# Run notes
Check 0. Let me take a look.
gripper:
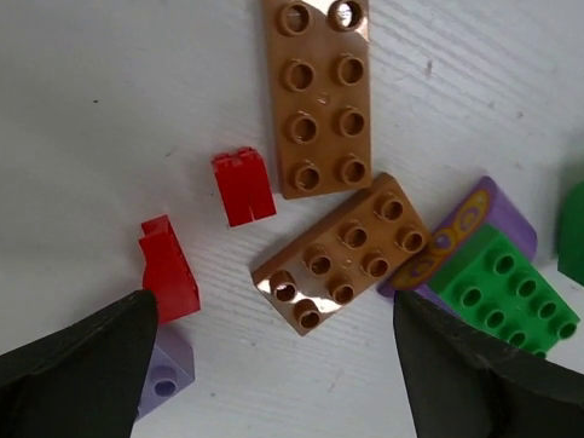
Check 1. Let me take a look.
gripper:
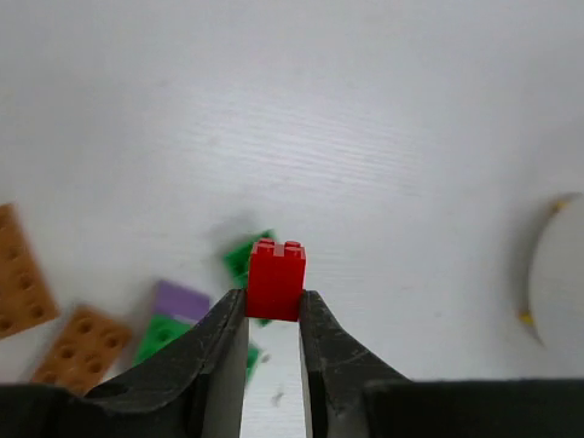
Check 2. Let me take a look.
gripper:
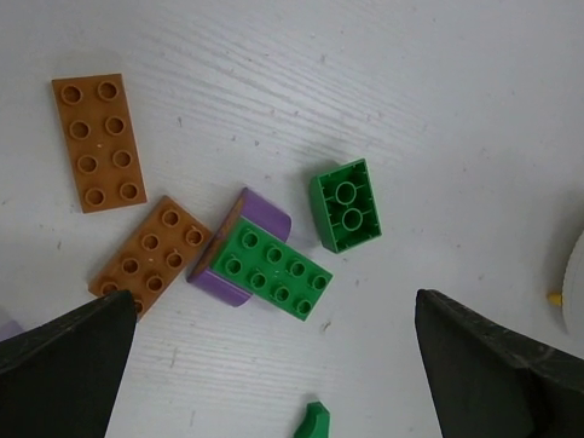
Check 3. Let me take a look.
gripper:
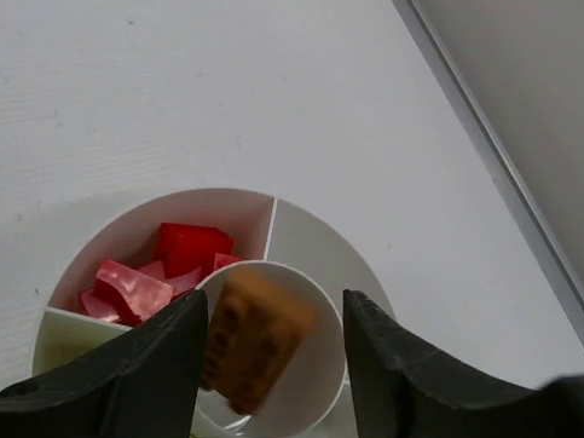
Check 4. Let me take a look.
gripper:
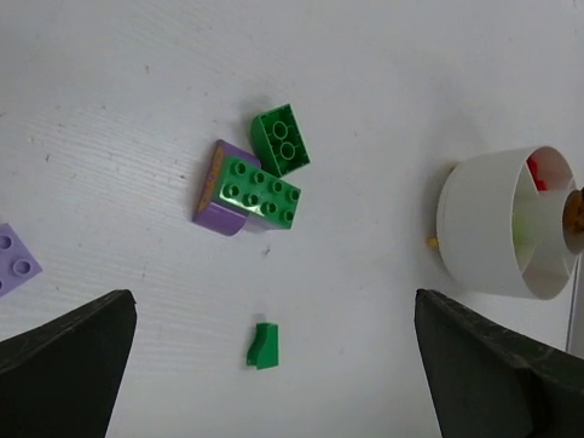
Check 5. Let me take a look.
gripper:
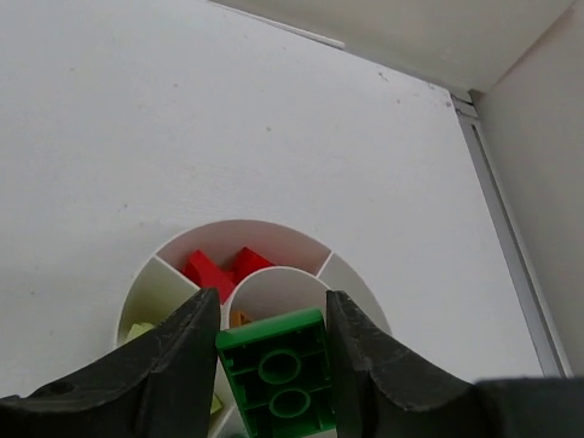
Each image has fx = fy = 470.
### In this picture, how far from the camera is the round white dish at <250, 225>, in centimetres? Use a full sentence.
The z-distance from the camera to the round white dish at <250, 225> is 26.5 centimeters.

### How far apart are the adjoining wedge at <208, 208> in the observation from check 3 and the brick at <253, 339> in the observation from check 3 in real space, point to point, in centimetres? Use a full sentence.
The straight-line distance between the adjoining wedge at <208, 208> in the observation from check 3 and the brick at <253, 339> in the observation from check 3 is 7.0 centimeters.

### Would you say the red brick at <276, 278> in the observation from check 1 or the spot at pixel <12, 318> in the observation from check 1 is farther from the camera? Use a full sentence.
Between the red brick at <276, 278> in the observation from check 1 and the spot at pixel <12, 318> in the observation from check 1, the one lying at greater depth is the spot at pixel <12, 318> in the observation from check 1.

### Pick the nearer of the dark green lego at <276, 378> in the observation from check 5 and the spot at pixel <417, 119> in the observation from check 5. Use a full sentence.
The nearer to the camera, of the dark green lego at <276, 378> in the observation from check 5 and the spot at pixel <417, 119> in the observation from check 5, is the dark green lego at <276, 378> in the observation from check 5.

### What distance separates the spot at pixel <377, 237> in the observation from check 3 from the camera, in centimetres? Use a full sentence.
The camera is separated from the spot at pixel <377, 237> in the observation from check 3 by 34.6 centimeters.

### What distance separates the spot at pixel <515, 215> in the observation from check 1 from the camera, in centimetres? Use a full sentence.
From where the picture was taken, the spot at pixel <515, 215> in the observation from check 1 is about 35.4 centimeters away.

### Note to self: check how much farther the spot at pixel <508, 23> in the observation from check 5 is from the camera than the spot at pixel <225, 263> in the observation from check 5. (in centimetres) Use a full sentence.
From the camera, the spot at pixel <508, 23> in the observation from check 5 is more distant than the spot at pixel <225, 263> in the observation from check 5 by 32.4 centimeters.

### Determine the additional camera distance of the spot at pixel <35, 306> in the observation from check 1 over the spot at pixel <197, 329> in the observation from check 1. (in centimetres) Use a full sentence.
The spot at pixel <35, 306> in the observation from check 1 sits deeper in the scene than the spot at pixel <197, 329> in the observation from check 1, by 13.2 centimeters.

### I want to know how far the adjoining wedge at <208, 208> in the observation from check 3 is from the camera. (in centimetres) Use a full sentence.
The scene depth at the adjoining wedge at <208, 208> in the observation from check 3 is 21.1 centimeters.

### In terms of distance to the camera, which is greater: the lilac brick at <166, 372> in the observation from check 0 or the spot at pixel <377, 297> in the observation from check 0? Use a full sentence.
Of the lilac brick at <166, 372> in the observation from check 0 and the spot at pixel <377, 297> in the observation from check 0, the more distant from the viewpoint is the spot at pixel <377, 297> in the observation from check 0.

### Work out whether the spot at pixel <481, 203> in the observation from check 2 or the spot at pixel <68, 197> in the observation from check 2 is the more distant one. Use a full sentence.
Of the two, the spot at pixel <481, 203> in the observation from check 2 and the spot at pixel <68, 197> in the observation from check 2, the farther is the spot at pixel <481, 203> in the observation from check 2.

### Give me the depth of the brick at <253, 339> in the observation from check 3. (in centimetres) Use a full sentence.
From where the picture was taken, the brick at <253, 339> in the observation from check 3 is about 16.3 centimeters away.

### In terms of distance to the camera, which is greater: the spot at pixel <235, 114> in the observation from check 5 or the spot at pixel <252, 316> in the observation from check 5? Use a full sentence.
Between the spot at pixel <235, 114> in the observation from check 5 and the spot at pixel <252, 316> in the observation from check 5, the more distant from the lens is the spot at pixel <235, 114> in the observation from check 5.

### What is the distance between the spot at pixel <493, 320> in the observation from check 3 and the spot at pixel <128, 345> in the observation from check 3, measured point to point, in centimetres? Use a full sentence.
The vector from the spot at pixel <493, 320> in the observation from check 3 to the spot at pixel <128, 345> in the observation from check 3 has a length of 32.3 centimeters.

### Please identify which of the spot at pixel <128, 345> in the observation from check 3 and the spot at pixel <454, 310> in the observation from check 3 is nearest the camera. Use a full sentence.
Of the spot at pixel <128, 345> in the observation from check 3 and the spot at pixel <454, 310> in the observation from check 3, the lower depth value goes to the spot at pixel <128, 345> in the observation from check 3.

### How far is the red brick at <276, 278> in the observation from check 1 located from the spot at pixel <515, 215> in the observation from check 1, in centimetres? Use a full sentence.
From the red brick at <276, 278> in the observation from check 1 to the spot at pixel <515, 215> in the observation from check 1 it is 27.6 centimeters.

